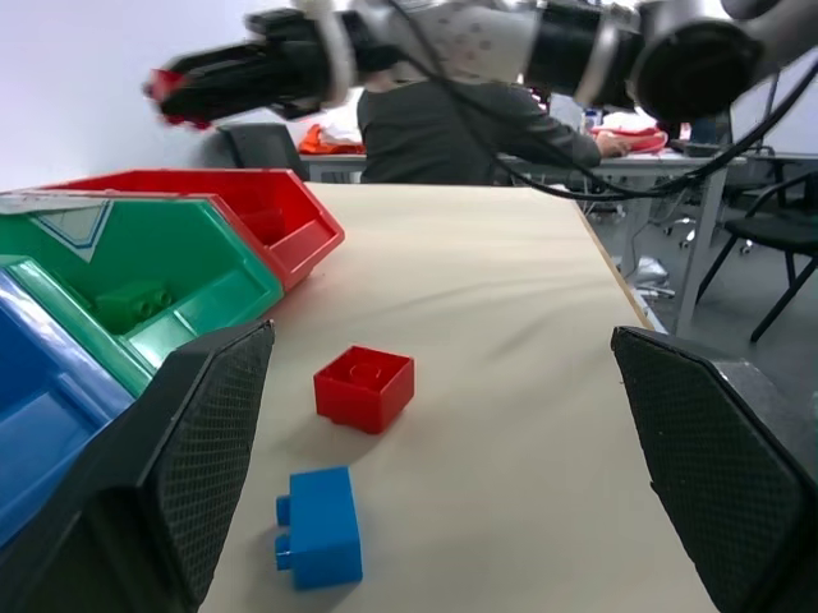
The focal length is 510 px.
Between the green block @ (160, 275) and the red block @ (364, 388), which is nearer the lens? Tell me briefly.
Should be the red block.
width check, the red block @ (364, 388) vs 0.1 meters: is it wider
No.
